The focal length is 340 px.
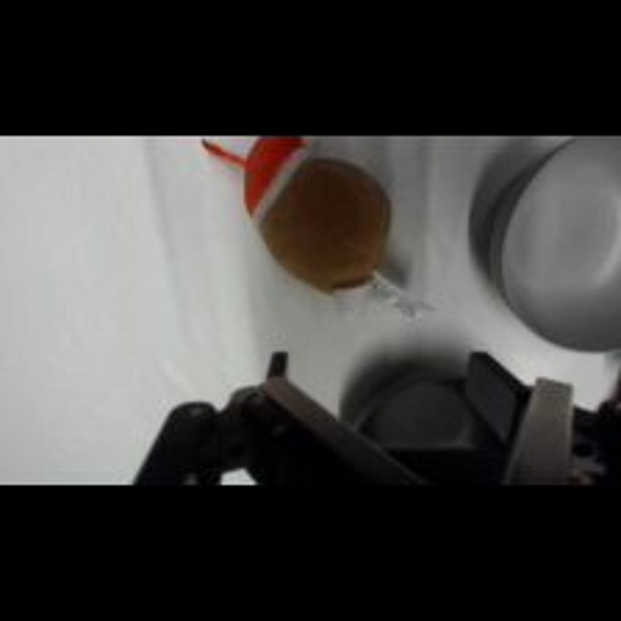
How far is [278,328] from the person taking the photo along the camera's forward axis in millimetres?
333

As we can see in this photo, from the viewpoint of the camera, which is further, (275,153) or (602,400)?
(602,400)

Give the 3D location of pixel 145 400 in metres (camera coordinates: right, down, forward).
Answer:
(-0.177, 0.092, 0.356)

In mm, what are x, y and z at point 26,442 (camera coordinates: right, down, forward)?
(-316, 142, 371)

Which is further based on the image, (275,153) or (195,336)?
(195,336)

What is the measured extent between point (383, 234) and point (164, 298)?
214 millimetres

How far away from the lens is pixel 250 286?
1.053 ft

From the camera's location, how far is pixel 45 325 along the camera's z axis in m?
0.333

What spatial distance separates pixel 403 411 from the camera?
1.156 feet

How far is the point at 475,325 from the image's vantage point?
33.1cm

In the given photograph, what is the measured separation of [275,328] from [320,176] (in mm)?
154

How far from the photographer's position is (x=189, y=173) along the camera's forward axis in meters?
0.292

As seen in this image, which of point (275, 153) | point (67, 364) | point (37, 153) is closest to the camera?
point (275, 153)

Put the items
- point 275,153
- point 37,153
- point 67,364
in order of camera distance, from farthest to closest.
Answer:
point 67,364 > point 37,153 > point 275,153

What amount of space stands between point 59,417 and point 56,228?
0.663 feet

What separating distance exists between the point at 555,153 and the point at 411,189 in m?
0.105

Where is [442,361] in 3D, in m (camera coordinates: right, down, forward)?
(0.133, 0.048, 0.343)

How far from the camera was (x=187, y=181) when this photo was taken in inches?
11.60

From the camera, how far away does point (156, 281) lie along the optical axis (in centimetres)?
32.0

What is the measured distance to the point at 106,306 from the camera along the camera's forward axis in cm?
32.7

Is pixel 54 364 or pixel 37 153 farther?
pixel 54 364

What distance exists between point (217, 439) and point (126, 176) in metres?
0.285

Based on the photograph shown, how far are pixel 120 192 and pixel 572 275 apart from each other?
0.420 meters
